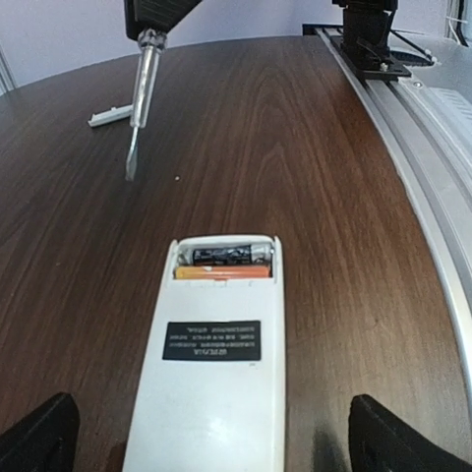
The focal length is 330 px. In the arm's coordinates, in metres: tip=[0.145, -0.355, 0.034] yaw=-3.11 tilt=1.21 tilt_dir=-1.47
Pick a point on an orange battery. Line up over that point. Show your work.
Orange battery: pixel (206, 272)
Where the gripper would land: (216, 422)
Offset right in the image ≈ -0.004 m
Offset up in the image ≈ 0.067 m
Image right, in the arm's axes = (cos(yaw), sin(yaw)) = (cos(-3.11), sin(-3.11)) = (-1.000, -0.032)
Image up, in the arm's axes = (-sin(yaw), cos(yaw)) = (0.032, -1.000)
Move = offset right × image right + offset up × image up = -0.004 × (-1.000, -0.032) + 0.067 × (0.032, -1.000) = (0.006, -0.067) m
Goal = tip + move = (0.145, -0.355) + (0.006, -0.067) = (0.151, -0.422) m
Distance to move = √(0.006² + (-0.067)²) = 0.067 m
Lined up to begin with (within 0.02 m)? 0.067 ≥ 0.02, so no
